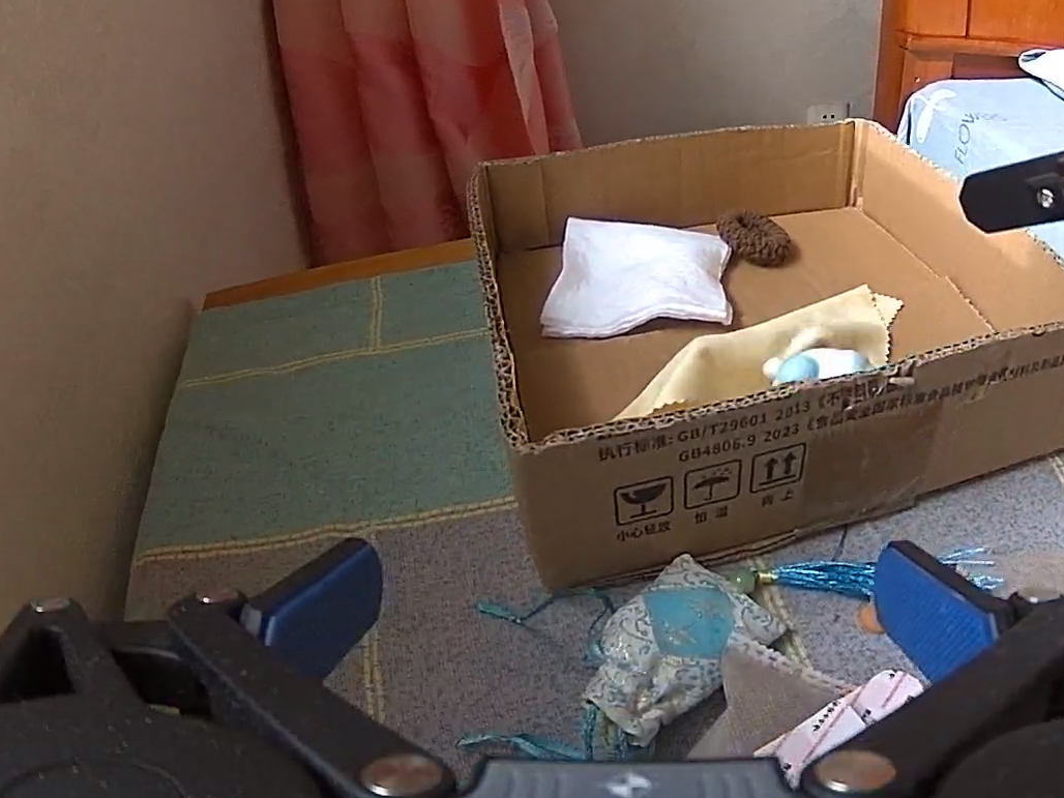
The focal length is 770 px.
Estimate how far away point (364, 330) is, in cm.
41.4
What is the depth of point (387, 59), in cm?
73.9
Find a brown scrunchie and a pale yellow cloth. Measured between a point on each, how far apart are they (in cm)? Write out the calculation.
Brown scrunchie: at (754, 237), depth ≈ 41.9 cm
Pale yellow cloth: at (719, 367), depth ≈ 30.4 cm
Gap in the image plane ≈ 7.9 cm
Depth gap = 41.9 - 30.4 = 11.5 cm
Total distance = √(gap in the image plane² + depth gap²) = √(7.9² + 11.5²) = 14.0 cm
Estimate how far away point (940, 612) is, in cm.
10.4
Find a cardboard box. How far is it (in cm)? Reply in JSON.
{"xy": [1001, 345], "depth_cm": 25.6}
